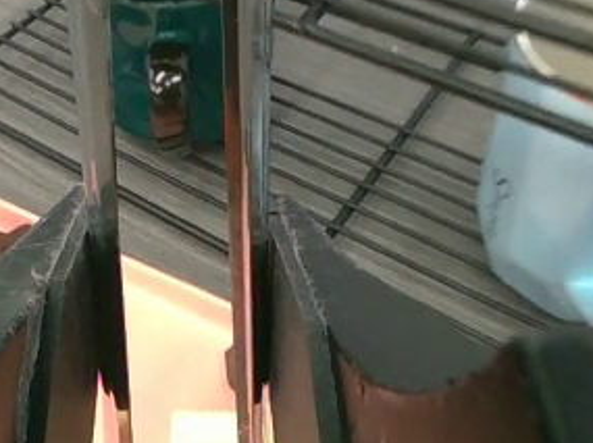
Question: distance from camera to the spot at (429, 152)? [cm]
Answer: 38.6 cm

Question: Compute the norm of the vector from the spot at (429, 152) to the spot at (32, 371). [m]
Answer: 0.331 m

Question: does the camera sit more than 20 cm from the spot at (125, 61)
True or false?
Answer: true

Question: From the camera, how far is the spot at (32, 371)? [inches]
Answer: 2.7 in

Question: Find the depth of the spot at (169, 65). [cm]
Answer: 29.9 cm

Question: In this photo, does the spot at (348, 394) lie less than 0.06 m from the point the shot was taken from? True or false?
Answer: true

